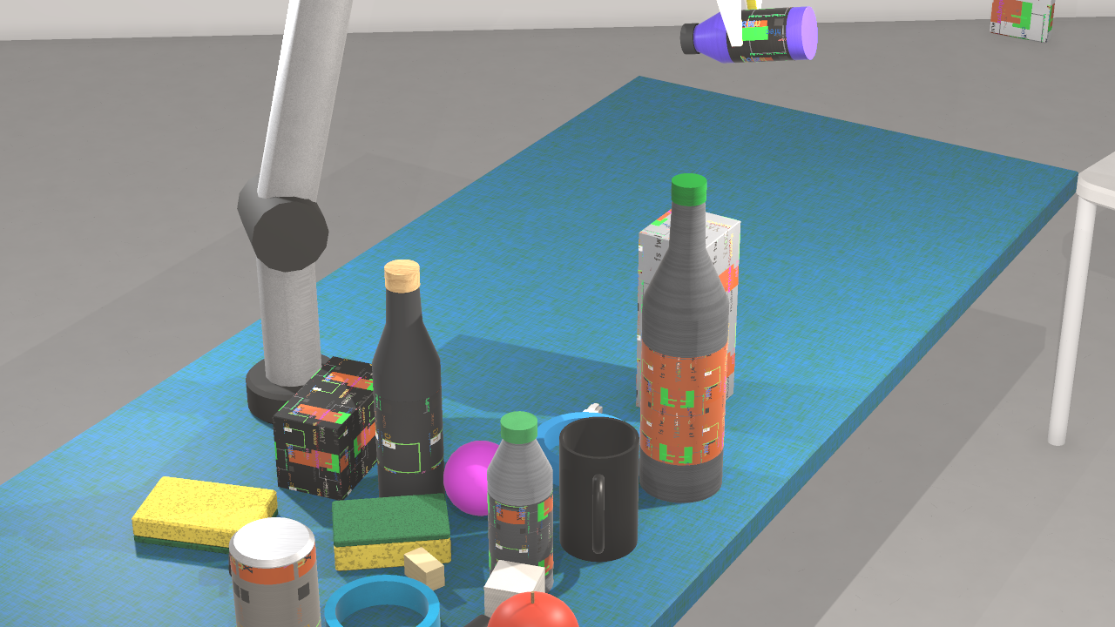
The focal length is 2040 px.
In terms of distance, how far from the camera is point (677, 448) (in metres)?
1.805

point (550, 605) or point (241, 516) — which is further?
point (241, 516)

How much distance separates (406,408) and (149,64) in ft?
10.350

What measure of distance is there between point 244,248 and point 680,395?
87.96 inches

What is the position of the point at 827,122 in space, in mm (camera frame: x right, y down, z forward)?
(346, -245, 2605)

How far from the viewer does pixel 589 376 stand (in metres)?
2.033

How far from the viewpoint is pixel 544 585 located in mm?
1685

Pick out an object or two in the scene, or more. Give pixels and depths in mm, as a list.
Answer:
- bottle (407, 392): 1761 mm

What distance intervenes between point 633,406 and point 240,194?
1.407 ft

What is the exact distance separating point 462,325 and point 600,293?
0.162 m

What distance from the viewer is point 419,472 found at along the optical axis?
5.911 feet

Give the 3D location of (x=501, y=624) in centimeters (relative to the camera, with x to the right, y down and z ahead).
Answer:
(-4.4, 24.1, 157.9)

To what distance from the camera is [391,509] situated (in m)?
1.769

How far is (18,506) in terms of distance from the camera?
183.2 cm

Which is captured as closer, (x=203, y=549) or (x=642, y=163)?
(x=203, y=549)

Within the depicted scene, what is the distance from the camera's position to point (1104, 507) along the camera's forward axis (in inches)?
121.87

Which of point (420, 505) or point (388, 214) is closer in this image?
point (420, 505)

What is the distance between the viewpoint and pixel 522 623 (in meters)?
1.571
